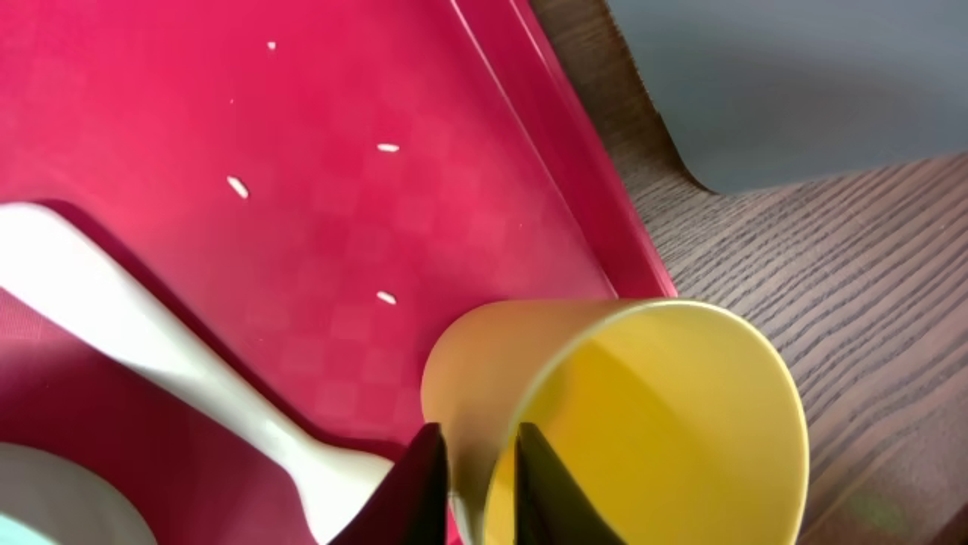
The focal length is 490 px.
Q: If the robot kept only the left half of the image, would the part of the red tray near (170, 96) still be visible?
A: yes
Q: To tap the yellow cup near (651, 383) on the edge nearest to the gripper, which edge should the gripper aim for, right or left as seen by the camera?
A: left
Q: To put the red tray near (170, 96) at the image centre by turning the camera, should the camera turn right or left?
A: left
